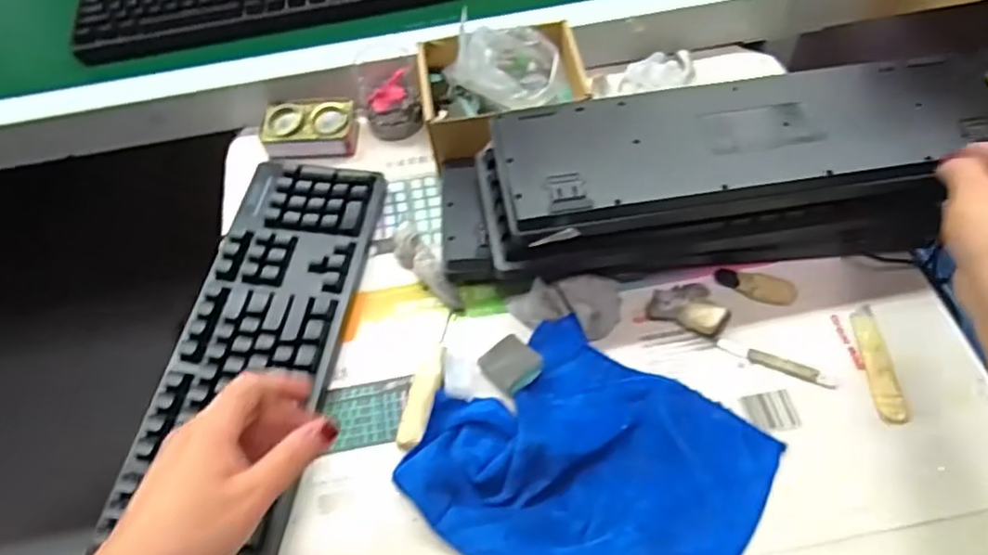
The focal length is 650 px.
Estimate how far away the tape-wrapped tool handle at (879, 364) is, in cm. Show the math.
Edges: (858, 308), (898, 424)
True span ~ 10.1 cm
Span in pixels = sqrt((898 - 858)**2 + (424 - 308)**2) = 123 px
Distance from the camera = focal length * true span / span in pixels = 650 * 10.1 / 123 = 53.4 cm
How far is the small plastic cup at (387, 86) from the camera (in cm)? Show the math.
Edges: (382, 43), (392, 141)
True span ~ 10.4 cm
Span in pixels = sqrt((392 - 382)**2 + (141 - 43)**2) = 99 px
Distance from the camera = focal length * true span / span in pixels = 650 * 10.4 / 99 = 68.3 cm
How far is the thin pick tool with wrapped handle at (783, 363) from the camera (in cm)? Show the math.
Edges: (714, 343), (837, 384)
True span ~ 10.7 cm
Span in pixels = sqrt((837 - 714)**2 + (384 - 343)**2) = 130 px
Distance from the camera = focal length * true span / span in pixels = 650 * 10.7 / 130 = 53.5 cm
